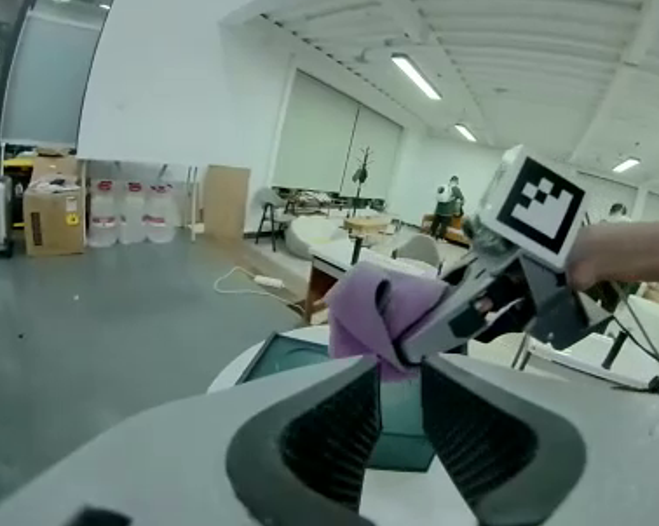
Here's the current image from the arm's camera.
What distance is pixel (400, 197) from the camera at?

4.97 meters from the camera.

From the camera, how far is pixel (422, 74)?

The camera is 2.38 meters from pixel (422, 74).

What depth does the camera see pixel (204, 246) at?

I'd say 2.69 meters.

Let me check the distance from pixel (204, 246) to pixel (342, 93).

Straight line: 3.22 meters.

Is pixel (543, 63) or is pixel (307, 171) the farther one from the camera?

It's pixel (307, 171).

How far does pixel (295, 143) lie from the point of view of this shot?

The depth is 3.79 meters.

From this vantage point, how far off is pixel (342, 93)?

3.90 meters from the camera.

